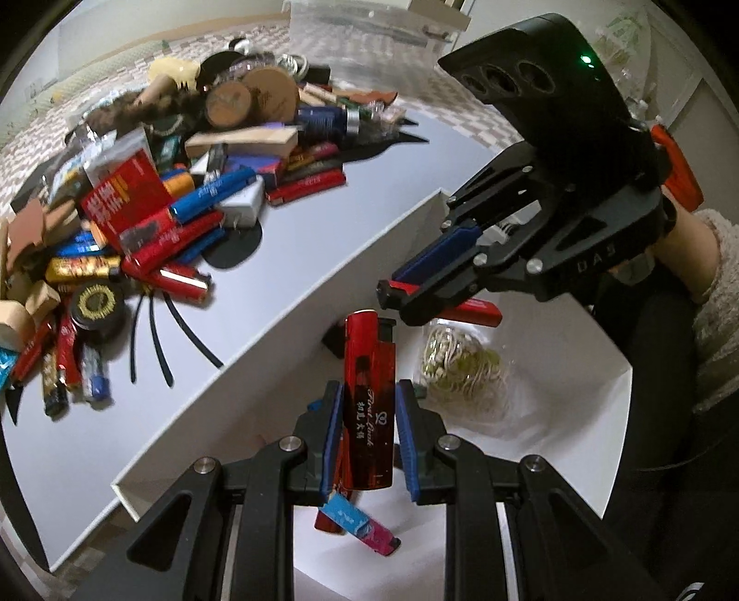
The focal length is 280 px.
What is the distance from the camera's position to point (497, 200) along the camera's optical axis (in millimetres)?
136

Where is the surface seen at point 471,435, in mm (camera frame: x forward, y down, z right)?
(190, 91, 80)

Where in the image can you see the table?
(300, 260)

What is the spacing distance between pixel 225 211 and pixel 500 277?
0.227 meters

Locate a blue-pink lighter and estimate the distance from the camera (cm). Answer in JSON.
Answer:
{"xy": [359, 520], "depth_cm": 14.0}

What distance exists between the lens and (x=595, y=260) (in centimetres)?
7.8

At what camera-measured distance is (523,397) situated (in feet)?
0.708

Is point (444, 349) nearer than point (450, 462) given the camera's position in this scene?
No

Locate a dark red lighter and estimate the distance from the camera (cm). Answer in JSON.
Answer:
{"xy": [369, 401], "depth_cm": 10.7}

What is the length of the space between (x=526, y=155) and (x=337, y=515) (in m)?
0.241

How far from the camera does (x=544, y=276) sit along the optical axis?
0.290 feet

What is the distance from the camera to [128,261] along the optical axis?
6.58 inches

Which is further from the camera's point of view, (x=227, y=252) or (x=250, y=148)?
(x=250, y=148)

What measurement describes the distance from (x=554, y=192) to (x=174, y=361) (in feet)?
0.835

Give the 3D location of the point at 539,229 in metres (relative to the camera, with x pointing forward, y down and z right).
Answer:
(0.097, -0.035, 0.071)

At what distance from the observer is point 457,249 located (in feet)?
0.464

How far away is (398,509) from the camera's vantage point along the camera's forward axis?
6.29 inches

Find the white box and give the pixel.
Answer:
[614,383]

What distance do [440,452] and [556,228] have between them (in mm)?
99

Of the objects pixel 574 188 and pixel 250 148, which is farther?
pixel 250 148

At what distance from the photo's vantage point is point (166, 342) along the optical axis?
0.176 m
